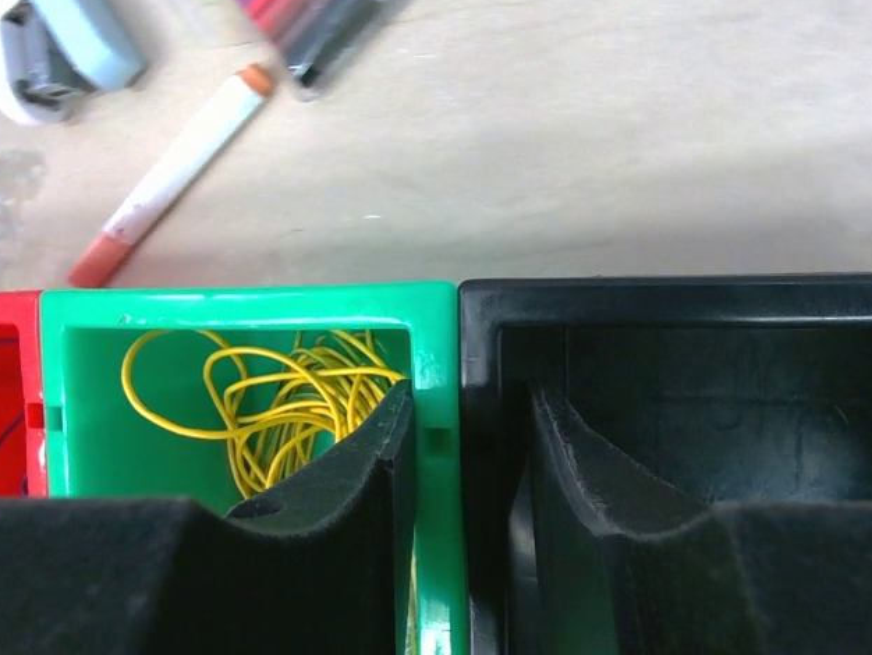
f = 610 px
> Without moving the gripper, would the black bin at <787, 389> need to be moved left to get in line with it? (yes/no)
yes
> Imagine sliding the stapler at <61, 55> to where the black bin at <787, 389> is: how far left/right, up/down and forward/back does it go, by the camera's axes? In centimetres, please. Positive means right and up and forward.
[26.1, -12.9, -6.0]
